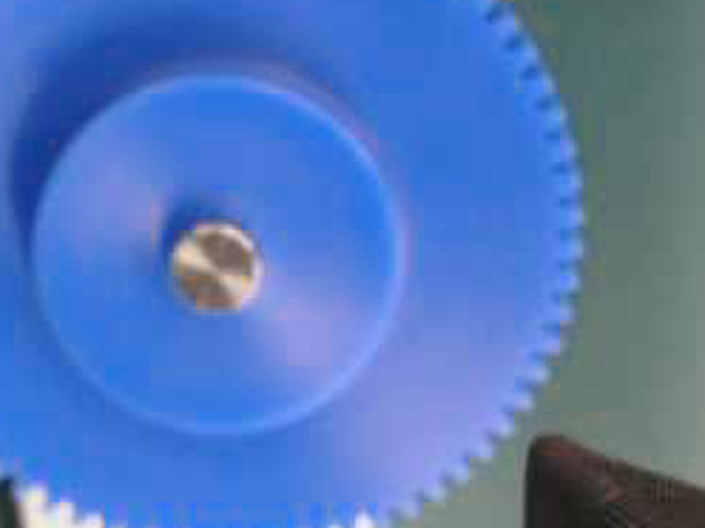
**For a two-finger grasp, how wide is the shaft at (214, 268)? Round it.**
around 0.01 m

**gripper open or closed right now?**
Looks open, though it's only partly in view.

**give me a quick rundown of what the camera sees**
A big blue gear fills most of the frame, with a raised round hub and a shiny metal shaft end in its middle. Some whitish teeth show along the bottom edge, and a dark brown-black pointed piece sticks in at the lower right. The background is plain grey-green and the image is a bit blurry.

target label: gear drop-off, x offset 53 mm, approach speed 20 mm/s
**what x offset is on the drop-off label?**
53 mm

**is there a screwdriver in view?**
No, no screwdriver in view.

